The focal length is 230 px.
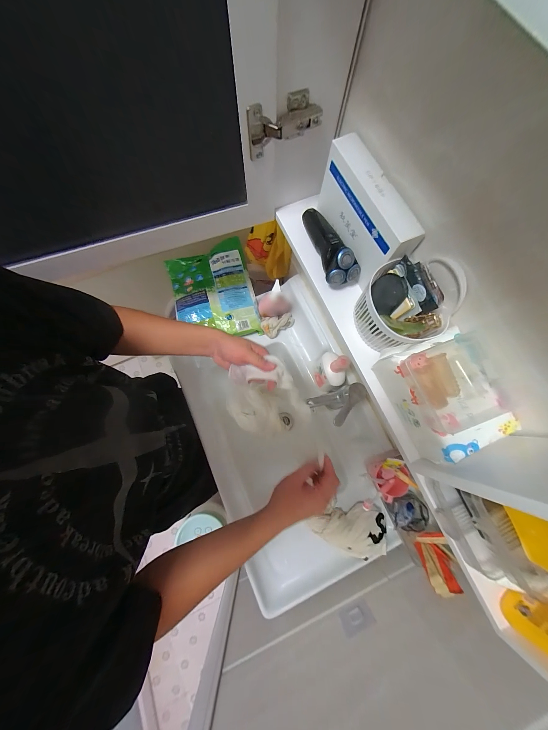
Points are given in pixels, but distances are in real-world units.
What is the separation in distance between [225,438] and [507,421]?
0.707 meters

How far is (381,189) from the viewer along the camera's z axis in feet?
1.031

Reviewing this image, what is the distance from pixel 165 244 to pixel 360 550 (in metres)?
0.799

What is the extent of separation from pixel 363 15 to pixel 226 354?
1.411 ft

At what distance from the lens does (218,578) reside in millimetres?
355

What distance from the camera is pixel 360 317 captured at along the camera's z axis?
376 mm

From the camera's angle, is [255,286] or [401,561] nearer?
[401,561]

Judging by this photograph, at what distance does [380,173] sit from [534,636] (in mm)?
596

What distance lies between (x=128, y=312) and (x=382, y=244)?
0.430 metres

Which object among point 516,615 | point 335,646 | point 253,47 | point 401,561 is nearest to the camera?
point 253,47

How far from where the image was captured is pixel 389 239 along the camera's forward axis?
0.313m

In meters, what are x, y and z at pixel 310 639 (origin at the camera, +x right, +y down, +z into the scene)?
(0.077, 0.582, 0.495)

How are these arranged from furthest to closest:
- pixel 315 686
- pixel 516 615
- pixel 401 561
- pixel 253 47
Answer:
pixel 401 561 → pixel 315 686 → pixel 516 615 → pixel 253 47

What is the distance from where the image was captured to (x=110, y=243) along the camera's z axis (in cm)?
38.9

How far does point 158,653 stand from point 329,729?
1364mm

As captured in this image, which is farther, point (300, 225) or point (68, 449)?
point (300, 225)

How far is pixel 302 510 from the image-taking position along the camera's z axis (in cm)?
38.7

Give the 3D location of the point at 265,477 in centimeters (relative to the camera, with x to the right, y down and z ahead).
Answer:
(-2.9, 36.0, 74.5)

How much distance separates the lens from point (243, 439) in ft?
2.610

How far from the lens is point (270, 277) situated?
83.8cm

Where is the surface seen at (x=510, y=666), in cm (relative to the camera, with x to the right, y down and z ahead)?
(37.0, 47.2, 36.5)

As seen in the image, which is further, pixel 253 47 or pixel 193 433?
pixel 193 433

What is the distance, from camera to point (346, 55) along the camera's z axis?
284mm
